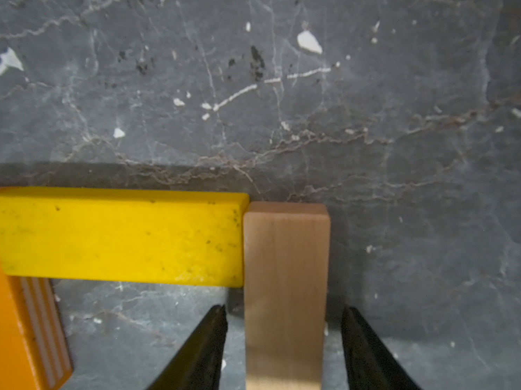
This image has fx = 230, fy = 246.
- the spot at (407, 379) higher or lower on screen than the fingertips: lower
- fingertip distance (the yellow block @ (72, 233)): 3 in
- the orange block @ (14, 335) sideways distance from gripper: 4 in to the left
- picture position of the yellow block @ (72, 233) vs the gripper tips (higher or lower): higher
